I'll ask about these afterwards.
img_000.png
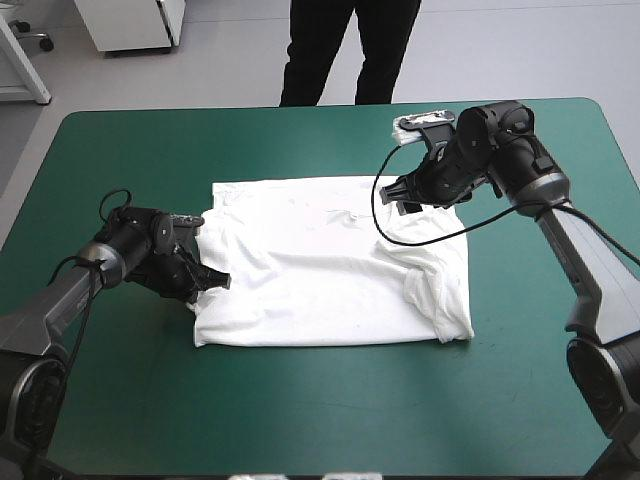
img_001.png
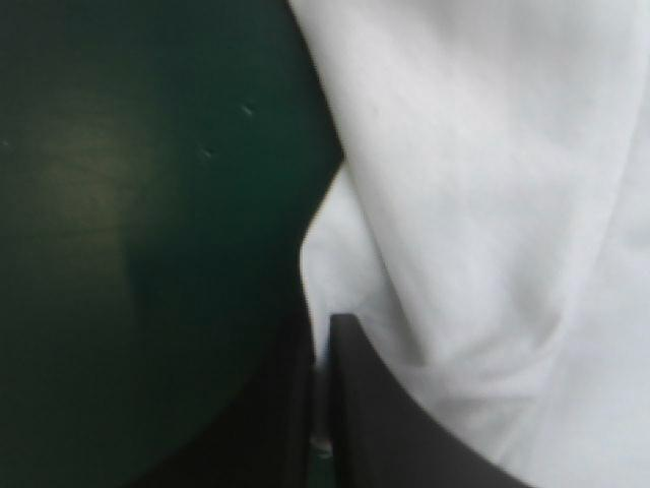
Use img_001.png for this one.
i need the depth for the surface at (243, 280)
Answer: around 13.0 cm
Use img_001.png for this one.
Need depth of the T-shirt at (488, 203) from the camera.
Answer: around 12.1 cm
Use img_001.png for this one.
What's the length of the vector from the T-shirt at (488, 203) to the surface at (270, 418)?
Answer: around 7.4 cm
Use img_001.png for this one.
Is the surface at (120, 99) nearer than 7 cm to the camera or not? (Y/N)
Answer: N
